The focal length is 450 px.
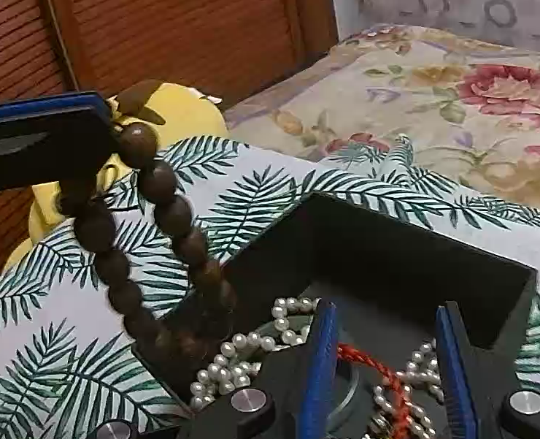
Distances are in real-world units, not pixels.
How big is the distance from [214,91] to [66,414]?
101.4cm

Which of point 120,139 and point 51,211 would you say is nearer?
point 120,139

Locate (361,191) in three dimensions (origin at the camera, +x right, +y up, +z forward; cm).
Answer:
(6.6, 2.0, 32.0)

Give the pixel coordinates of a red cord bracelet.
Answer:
(381, 399)

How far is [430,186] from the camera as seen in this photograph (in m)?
0.693

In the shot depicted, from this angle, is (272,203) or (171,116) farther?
(171,116)

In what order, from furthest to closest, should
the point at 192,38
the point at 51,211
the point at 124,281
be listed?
the point at 192,38 → the point at 51,211 → the point at 124,281

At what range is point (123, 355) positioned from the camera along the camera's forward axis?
267 mm

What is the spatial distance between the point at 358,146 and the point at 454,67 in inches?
18.27

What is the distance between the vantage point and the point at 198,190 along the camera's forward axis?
39.0 centimetres

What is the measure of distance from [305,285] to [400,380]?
0.278ft

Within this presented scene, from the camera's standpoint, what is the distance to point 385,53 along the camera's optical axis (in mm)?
1205

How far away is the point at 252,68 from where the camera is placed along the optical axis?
122.5cm

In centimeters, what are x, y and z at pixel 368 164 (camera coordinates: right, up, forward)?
(18.2, 10.2, 81.6)

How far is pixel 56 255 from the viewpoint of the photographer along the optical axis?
0.379m

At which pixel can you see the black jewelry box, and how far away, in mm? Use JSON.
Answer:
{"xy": [462, 275], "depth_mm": 185}

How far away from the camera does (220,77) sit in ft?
3.783

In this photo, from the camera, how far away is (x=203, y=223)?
35.2 centimetres
